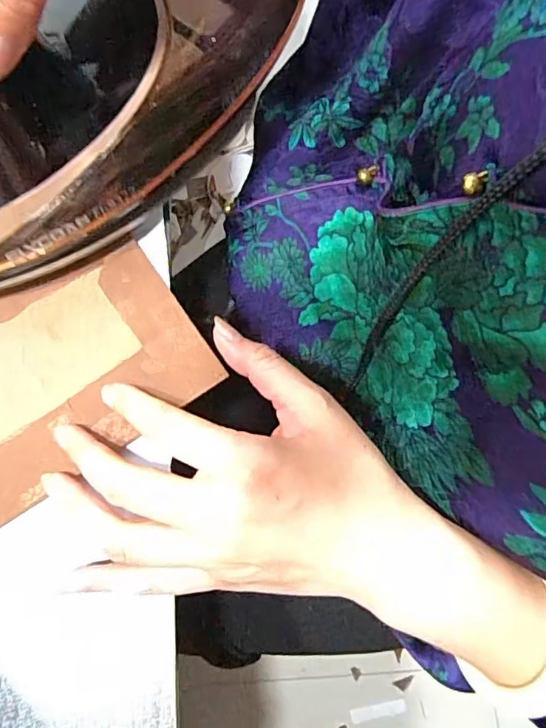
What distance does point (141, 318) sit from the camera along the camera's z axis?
0.876ft

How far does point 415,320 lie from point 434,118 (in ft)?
0.309

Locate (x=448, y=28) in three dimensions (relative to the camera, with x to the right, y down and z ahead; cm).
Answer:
(7.3, -14.2, 22.6)

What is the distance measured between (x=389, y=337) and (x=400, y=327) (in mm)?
15

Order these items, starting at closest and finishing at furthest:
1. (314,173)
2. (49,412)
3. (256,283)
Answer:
(49,412)
(314,173)
(256,283)

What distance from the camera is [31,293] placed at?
0.260m

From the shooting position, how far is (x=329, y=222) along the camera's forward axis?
0.317m

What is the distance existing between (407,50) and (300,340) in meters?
0.174

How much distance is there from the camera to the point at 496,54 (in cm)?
20.3

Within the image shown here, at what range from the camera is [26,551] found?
0.238 metres

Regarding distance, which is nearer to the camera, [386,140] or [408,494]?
[408,494]

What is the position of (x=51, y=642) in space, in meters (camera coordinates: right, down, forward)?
(-0.103, 0.129, 0.234)

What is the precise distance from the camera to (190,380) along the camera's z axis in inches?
10.29

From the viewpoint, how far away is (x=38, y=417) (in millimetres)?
246

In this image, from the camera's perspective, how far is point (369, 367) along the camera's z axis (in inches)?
12.99

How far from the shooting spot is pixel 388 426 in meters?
0.306

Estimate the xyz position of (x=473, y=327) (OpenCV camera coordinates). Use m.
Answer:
(0.086, -0.016, 0.234)

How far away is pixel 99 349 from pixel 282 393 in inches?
3.82

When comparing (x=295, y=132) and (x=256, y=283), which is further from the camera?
(x=256, y=283)

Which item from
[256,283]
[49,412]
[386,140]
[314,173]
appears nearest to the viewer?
[49,412]

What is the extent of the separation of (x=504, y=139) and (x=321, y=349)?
0.178 metres

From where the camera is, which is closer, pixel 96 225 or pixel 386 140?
pixel 96 225

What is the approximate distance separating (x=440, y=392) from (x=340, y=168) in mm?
138
